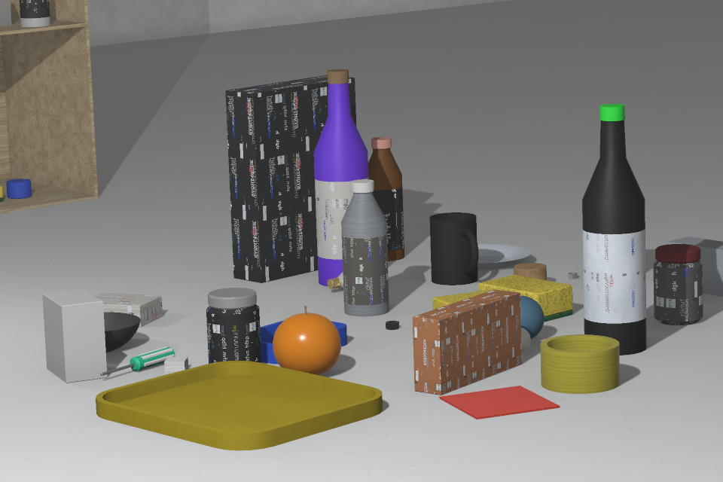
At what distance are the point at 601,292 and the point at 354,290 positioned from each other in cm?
39.9

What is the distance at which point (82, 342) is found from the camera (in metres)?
2.82

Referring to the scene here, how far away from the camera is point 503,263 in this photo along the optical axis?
3388 millimetres

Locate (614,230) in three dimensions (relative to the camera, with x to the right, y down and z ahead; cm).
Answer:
(30.4, -1.2, 283.6)

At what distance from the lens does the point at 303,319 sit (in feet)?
9.15

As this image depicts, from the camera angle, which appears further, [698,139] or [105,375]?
[698,139]

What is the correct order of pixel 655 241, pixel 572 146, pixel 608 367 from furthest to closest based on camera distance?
pixel 572 146 > pixel 655 241 > pixel 608 367

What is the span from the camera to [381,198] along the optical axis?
3458mm

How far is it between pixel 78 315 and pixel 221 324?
17.0 cm

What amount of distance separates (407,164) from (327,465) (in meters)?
1.95

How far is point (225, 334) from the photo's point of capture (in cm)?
282.4

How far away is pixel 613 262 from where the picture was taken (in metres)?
2.84

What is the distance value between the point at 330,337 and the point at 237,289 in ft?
0.48

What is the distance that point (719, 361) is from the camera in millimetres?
2818

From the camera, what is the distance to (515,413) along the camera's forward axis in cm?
261.7

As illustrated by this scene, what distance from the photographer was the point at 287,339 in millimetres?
2779

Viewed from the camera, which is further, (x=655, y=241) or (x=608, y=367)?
(x=655, y=241)

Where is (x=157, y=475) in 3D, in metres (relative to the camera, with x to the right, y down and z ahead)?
(-0.210, 0.242, 2.429)

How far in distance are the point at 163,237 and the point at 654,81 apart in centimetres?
197.8

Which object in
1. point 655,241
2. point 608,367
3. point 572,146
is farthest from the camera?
point 572,146

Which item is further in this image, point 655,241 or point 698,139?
point 698,139

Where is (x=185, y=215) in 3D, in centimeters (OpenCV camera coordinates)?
(-29.1, -4.2, 390.4)

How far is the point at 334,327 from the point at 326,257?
0.52 m
